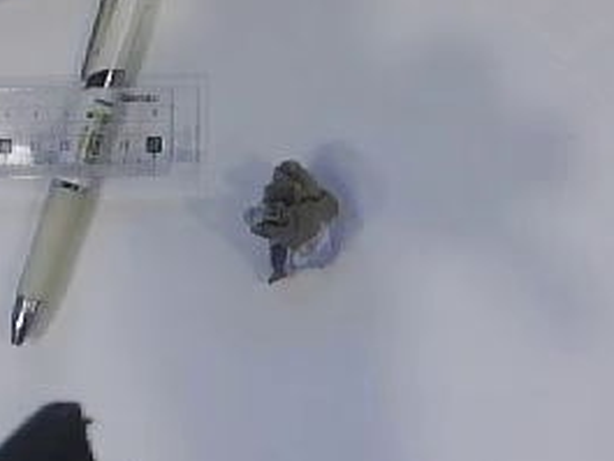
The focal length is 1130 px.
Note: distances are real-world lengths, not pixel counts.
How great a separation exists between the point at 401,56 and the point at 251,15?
0.174 ft

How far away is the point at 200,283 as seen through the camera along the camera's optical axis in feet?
1.24

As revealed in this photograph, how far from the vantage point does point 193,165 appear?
0.38 meters

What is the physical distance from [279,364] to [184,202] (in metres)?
0.06

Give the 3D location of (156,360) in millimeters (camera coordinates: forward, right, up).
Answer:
(377, -49, -42)

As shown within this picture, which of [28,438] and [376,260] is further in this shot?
[376,260]

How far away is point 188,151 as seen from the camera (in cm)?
38.1

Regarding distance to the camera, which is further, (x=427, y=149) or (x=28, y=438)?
(x=427, y=149)

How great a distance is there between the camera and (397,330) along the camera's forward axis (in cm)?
36.3

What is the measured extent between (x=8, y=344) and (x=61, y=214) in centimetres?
4.8

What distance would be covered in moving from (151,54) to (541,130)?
0.13 meters

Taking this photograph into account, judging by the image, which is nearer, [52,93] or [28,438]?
[28,438]

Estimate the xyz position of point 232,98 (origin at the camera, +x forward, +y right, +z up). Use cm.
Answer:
(38.0, -2.5, 4.4)

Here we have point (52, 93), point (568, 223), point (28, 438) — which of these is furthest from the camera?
point (52, 93)

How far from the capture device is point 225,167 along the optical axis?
0.38m

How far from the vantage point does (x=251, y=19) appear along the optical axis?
1.249 ft

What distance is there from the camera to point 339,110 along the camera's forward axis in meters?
0.37

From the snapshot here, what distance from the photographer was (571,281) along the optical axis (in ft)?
1.16

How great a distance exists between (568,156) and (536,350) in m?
0.06

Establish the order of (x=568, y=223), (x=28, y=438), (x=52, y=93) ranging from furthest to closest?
(x=52, y=93) > (x=568, y=223) > (x=28, y=438)

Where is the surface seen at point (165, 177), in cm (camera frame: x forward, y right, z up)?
(38.1, -4.7, 1.8)

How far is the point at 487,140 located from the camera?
363 millimetres

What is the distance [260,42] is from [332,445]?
13.4cm
